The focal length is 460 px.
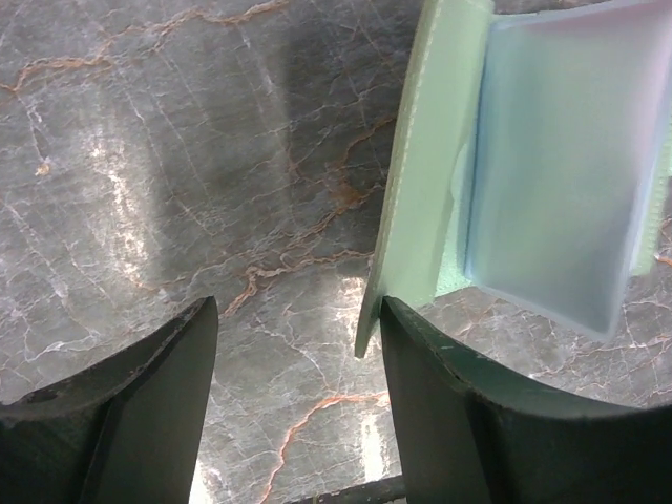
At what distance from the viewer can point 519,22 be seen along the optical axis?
156mm

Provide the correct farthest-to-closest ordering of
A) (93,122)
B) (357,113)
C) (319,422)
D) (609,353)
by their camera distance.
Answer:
(609,353) → (319,422) → (357,113) → (93,122)

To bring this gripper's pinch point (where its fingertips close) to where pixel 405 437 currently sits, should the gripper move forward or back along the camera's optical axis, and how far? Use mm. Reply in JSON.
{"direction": "back", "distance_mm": 34}

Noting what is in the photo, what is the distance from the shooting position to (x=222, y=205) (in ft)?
0.532

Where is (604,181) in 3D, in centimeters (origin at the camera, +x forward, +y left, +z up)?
(13.4, -7.6, 2.0)

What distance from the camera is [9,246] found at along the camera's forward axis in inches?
5.80

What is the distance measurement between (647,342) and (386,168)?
163 mm

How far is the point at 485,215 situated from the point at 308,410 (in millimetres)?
107

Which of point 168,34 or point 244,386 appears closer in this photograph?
point 168,34

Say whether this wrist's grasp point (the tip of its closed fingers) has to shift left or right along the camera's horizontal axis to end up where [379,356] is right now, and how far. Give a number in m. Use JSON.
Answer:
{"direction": "right", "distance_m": 0.031}

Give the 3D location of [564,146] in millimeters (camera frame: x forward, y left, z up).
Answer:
(141, -68, 32)

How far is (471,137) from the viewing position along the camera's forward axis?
0.539 ft

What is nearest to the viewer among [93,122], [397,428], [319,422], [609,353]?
[397,428]

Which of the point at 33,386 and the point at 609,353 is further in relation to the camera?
the point at 609,353

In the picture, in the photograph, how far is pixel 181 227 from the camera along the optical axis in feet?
0.527

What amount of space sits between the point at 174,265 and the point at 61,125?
0.059m

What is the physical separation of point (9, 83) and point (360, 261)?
0.134 meters

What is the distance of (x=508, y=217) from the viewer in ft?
0.518

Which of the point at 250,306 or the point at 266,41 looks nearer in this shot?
the point at 266,41

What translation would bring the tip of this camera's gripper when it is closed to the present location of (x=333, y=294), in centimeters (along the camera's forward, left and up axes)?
(3.4, -1.1, 0.2)

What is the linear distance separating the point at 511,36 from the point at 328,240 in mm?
93

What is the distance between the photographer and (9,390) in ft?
0.523

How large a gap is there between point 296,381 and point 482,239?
93 mm

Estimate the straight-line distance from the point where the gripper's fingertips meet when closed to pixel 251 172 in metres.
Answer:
0.053

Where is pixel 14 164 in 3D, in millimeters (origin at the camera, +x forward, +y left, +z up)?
(142, 106, 29)

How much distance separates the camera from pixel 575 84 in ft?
0.446

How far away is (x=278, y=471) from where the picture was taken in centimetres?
19.8
